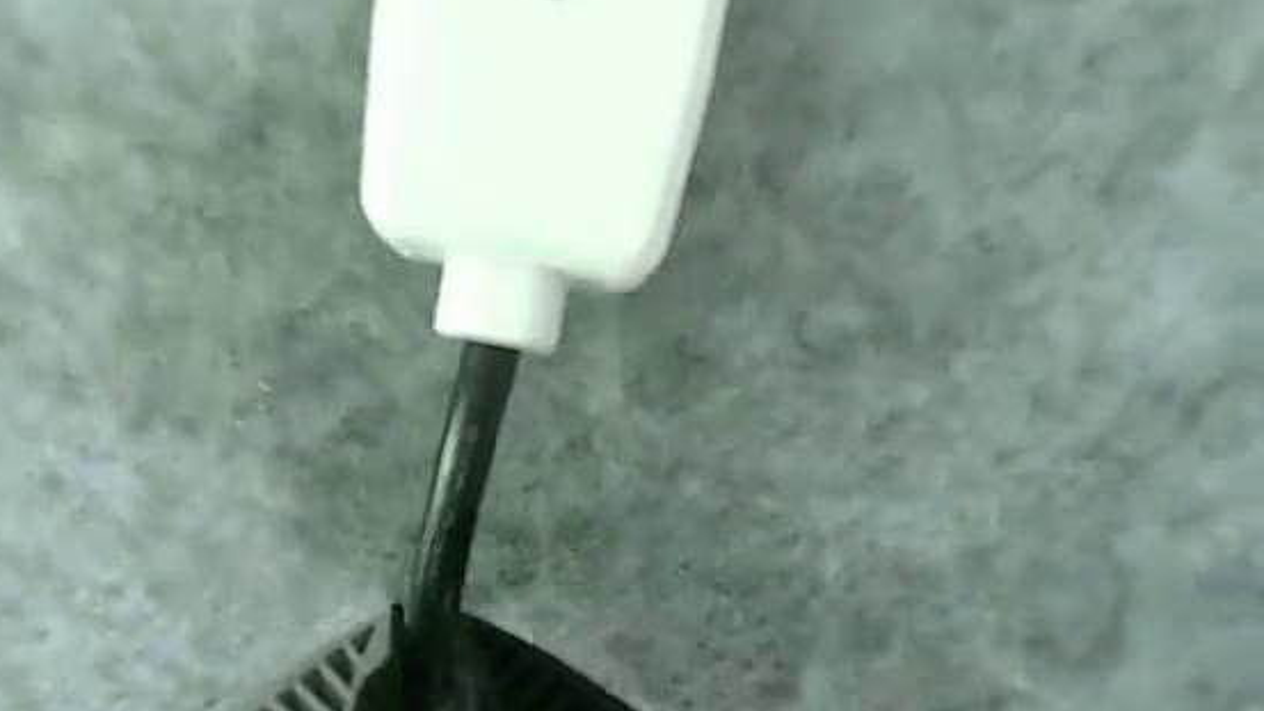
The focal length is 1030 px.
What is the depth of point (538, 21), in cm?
9.1
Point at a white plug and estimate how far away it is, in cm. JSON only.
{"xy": [540, 53], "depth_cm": 9.2}
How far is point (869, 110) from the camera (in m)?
0.114
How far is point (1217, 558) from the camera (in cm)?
13.0
